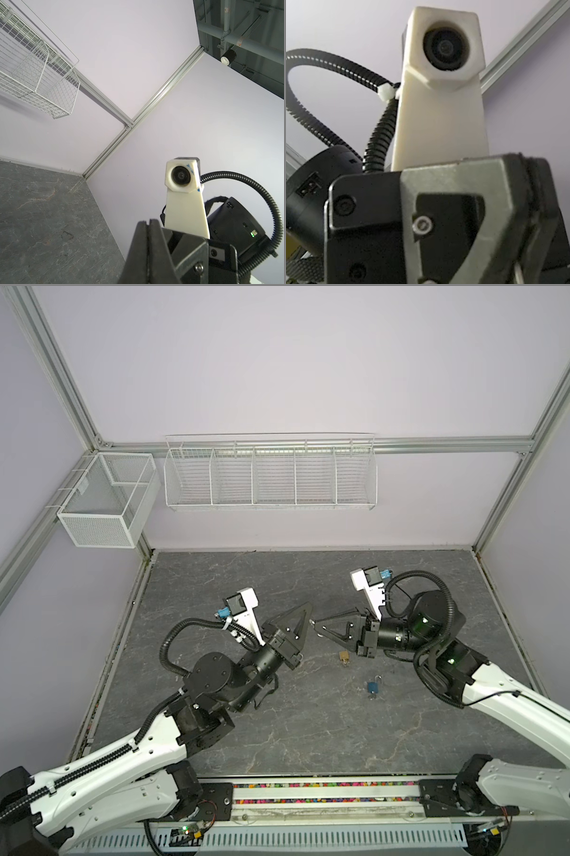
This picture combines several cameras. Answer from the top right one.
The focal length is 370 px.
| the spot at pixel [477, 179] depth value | 4 inches. |
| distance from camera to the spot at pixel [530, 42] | 23 inches. |
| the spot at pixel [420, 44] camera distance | 7 inches. |
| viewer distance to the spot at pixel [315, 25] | 28 inches. |
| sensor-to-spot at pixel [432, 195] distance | 6 inches. |
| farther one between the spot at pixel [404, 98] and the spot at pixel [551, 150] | The spot at pixel [551, 150]. |
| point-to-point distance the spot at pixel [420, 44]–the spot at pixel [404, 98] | 1 inch. |
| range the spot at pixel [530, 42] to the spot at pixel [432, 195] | 20 inches. |
